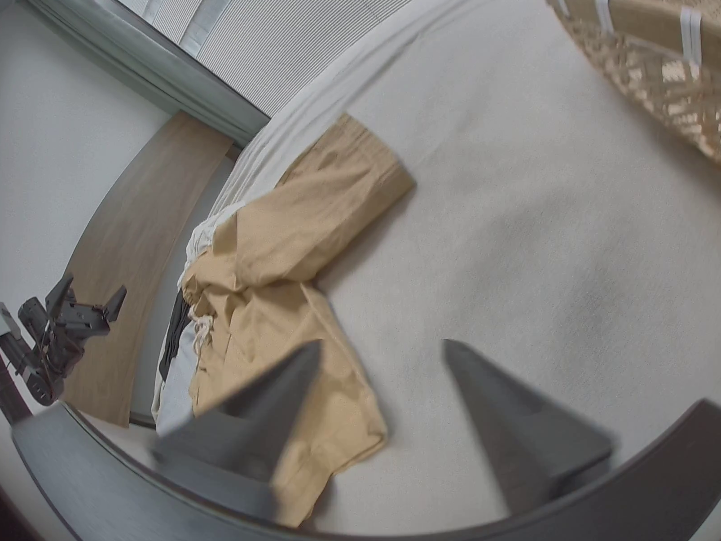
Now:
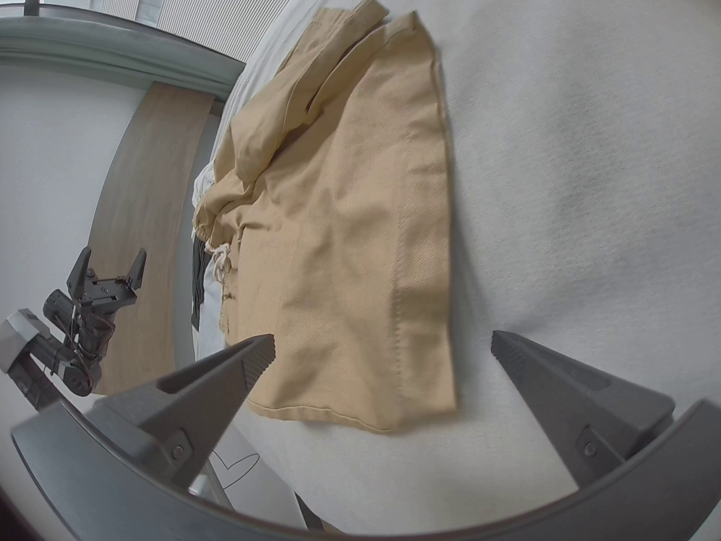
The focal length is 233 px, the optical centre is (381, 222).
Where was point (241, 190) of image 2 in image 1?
[233, 286]
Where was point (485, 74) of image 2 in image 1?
[486, 310]
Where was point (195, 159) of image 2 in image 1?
[200, 198]
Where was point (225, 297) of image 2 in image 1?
[199, 368]
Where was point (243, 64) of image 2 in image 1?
[266, 119]
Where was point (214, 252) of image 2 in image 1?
[197, 321]
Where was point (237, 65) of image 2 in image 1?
[261, 118]
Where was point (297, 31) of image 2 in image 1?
[320, 122]
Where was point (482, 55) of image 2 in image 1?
[488, 284]
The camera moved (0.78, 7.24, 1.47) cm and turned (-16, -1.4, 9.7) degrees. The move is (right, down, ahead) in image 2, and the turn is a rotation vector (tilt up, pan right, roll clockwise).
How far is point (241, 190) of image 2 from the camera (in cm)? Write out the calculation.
Same point in image 1: (233, 286)
Lens distortion: too large to triangulate
Depth ≈ 26.9 cm
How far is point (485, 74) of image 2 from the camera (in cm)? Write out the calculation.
Same point in image 1: (486, 310)
Lens distortion: too large to triangulate
Depth ≈ 9.2 cm
